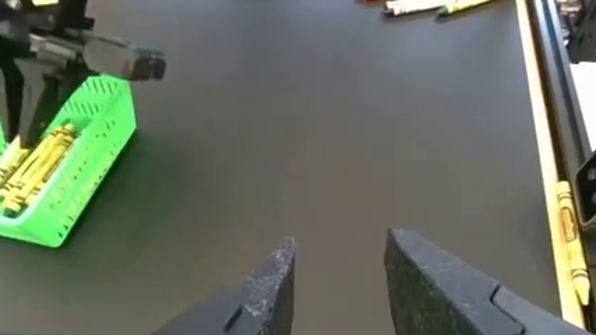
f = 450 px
Okay, point 263,49 versus point 362,260: which one's closer to the camera?
point 362,260
At what distance from the camera does point 6,320 appear?
11.5 inches
Looking at this photo, what's the depth of point 438,165?
13.8 inches
Tell me the distance from the viewpoint to point 288,152.
14.5 inches
Say which is more distant from the camera: point 204,77 or point 387,176.
point 204,77
Estimate the real-world distance between point 387,176 and point 438,165.
1.6 inches
